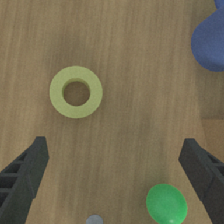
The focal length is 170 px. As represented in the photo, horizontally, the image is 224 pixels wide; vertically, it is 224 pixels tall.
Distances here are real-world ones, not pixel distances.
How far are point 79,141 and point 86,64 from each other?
3.73 inches

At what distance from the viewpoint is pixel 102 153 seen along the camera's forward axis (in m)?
0.212

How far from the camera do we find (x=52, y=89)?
18.6 cm

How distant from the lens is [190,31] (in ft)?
0.784

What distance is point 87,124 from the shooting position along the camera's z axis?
0.689 ft

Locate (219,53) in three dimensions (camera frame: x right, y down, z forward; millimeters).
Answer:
(119, -65, 205)

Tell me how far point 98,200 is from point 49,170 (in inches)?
2.74

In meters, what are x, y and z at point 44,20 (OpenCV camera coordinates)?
(-0.083, -0.111, 0.205)

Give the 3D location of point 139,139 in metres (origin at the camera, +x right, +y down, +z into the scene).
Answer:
(0.033, 0.034, 0.221)

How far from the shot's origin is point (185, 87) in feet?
0.770

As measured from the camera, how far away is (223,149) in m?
0.211

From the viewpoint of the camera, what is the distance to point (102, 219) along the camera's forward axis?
207 millimetres

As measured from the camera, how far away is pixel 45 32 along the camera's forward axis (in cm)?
20.5

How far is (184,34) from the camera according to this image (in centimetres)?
23.7

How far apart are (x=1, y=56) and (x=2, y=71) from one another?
1.8 cm

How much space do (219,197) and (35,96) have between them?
19.1 centimetres

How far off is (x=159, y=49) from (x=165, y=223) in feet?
0.658
